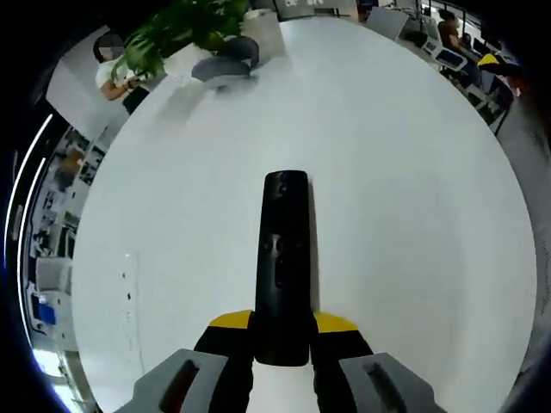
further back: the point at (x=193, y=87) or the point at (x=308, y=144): point at (x=193, y=87)
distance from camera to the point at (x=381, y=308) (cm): 11.5
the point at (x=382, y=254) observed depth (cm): 12.9
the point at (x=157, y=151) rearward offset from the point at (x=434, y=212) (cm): 13.7
